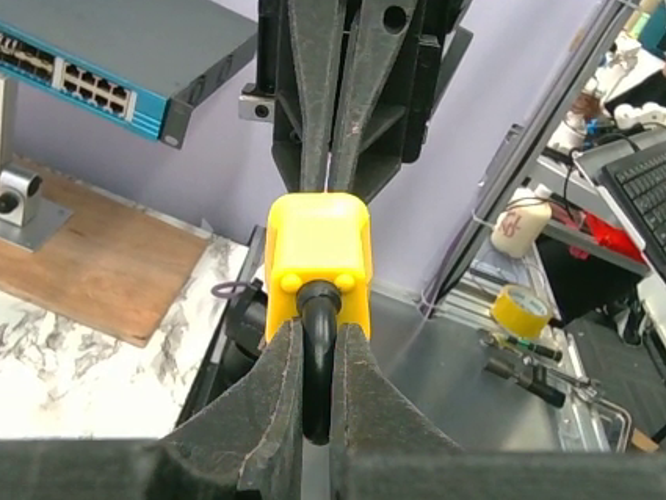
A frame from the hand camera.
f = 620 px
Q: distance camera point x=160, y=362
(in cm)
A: That's 70 centimetres.
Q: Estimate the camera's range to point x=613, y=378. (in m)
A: 2.55 metres from the camera.
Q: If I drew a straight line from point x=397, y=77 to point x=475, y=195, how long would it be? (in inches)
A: About 27 inches apart.
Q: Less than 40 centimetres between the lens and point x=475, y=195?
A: No.
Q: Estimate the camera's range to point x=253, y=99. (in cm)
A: Around 25 centimetres.
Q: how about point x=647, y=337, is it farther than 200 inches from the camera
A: No.
